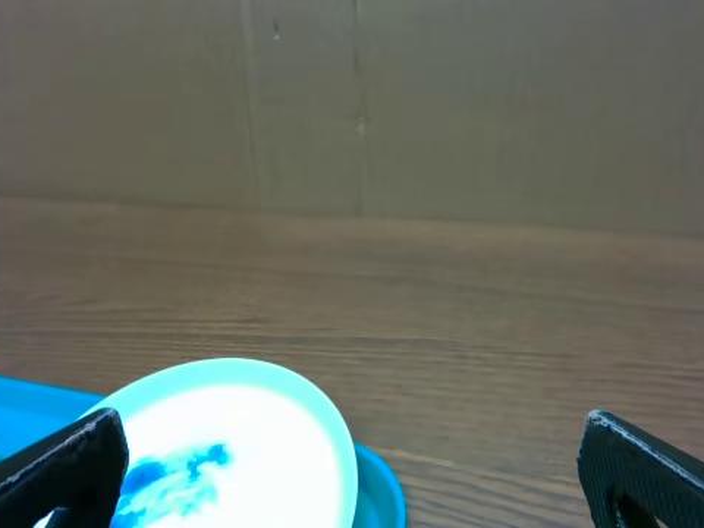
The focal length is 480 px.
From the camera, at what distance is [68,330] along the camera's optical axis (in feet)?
1.44

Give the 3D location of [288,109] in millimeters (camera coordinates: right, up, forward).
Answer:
(-82, 199, 611)

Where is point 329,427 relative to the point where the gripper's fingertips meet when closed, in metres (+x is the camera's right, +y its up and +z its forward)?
(-0.013, -0.061, 0.182)

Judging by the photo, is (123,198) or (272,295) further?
(123,198)

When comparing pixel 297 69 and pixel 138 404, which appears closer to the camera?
pixel 138 404

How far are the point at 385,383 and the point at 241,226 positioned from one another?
35.8cm

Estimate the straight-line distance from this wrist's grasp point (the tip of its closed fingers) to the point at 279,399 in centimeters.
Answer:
22.2

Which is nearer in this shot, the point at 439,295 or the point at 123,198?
the point at 439,295

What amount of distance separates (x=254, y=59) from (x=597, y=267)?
0.47 m

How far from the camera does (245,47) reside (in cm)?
58.9

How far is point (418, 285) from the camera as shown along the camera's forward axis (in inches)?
19.02

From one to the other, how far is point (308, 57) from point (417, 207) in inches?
9.03

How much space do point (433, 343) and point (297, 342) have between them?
0.12 meters

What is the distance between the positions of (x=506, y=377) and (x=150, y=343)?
0.979 feet

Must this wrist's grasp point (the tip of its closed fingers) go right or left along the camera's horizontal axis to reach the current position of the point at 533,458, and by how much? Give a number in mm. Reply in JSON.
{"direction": "right", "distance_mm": 112}

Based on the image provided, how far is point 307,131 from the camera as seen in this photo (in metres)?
0.62

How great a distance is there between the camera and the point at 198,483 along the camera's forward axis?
0.882 feet

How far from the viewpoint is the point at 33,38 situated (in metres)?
0.66

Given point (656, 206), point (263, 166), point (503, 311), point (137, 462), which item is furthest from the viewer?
point (263, 166)

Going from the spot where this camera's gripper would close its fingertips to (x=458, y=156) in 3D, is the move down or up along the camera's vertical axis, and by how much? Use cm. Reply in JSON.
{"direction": "up", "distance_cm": 16.6}

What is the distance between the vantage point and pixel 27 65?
685 mm

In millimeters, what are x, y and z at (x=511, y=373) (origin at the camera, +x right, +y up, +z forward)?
(121, -83, 361)

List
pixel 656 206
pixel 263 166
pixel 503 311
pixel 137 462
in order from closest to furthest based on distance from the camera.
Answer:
pixel 137 462 → pixel 503 311 → pixel 656 206 → pixel 263 166

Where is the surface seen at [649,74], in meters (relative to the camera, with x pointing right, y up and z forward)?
(0.308, 0.197, 0.489)

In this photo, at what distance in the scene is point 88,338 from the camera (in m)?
0.43

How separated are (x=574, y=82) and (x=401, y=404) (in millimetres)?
399

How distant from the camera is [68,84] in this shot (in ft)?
2.23
